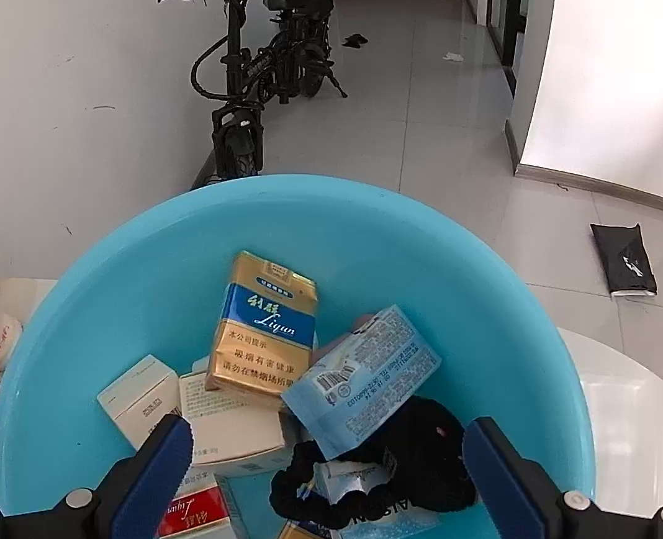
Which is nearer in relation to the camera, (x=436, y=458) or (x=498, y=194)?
(x=436, y=458)

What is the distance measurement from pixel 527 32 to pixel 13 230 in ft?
5.44

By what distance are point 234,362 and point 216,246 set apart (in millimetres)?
78

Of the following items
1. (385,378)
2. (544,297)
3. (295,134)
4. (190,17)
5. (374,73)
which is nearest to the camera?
(385,378)

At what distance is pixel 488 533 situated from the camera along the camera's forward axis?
0.446 ft

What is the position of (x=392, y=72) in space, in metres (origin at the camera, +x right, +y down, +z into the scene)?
(0.334, -1.095, 1.888)

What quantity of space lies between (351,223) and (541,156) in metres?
1.37

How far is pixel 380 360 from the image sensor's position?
0.18 m

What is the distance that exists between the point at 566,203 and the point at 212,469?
146.3 centimetres

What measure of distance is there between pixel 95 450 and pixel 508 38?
246.3 cm

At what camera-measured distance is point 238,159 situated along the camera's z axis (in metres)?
1.10

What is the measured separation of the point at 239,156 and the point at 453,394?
1.05m

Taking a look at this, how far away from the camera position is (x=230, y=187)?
8.36 inches

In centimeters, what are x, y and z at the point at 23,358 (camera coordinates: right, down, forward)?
(-18.2, 4.6, 16.6)

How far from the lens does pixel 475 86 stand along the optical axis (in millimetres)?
1748

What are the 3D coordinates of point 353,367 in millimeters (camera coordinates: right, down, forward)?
(10, 46, 173)

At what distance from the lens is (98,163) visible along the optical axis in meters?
0.93

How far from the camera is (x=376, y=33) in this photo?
224.8cm

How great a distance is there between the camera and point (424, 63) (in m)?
1.94

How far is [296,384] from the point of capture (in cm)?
17.1

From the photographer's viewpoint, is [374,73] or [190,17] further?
[374,73]

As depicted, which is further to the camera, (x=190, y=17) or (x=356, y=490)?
(x=190, y=17)

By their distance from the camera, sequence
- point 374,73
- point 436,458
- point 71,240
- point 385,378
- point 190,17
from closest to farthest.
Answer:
point 436,458, point 385,378, point 71,240, point 190,17, point 374,73
